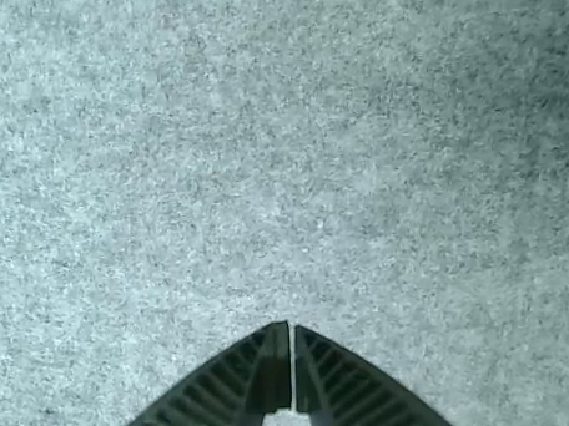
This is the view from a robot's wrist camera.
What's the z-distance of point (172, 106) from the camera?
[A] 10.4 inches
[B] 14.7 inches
A
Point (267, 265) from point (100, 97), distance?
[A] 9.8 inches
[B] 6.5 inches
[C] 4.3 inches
C
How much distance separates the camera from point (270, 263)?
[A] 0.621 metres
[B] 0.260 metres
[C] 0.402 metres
B
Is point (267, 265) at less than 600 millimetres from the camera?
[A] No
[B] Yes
B
